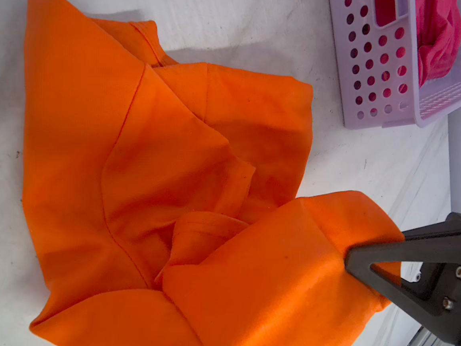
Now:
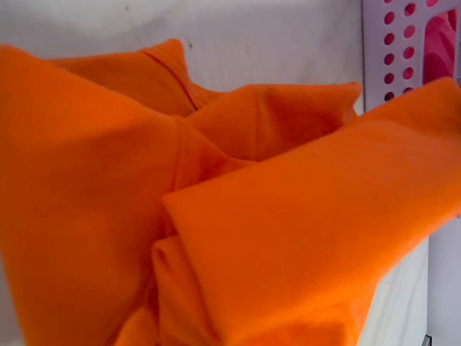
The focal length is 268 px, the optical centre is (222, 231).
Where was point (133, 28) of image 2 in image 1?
out of view
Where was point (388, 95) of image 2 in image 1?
[348, 17]
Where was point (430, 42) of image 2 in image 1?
out of view
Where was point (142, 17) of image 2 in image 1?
out of view
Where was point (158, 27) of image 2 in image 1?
out of view
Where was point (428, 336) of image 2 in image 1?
hidden
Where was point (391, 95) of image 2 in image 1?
[351, 17]
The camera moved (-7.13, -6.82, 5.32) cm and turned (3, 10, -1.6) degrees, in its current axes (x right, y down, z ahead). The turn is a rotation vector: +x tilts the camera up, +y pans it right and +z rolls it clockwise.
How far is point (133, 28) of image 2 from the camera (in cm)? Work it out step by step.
Same point in image 1: out of view, so can't triangulate
Depth by eye ≈ 10.6 cm
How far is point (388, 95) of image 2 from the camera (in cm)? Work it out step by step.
Same point in image 1: (348, 17)
Lens distortion: small, but non-square pixels can throw off triangulation
Depth by eye ≈ 25.3 cm
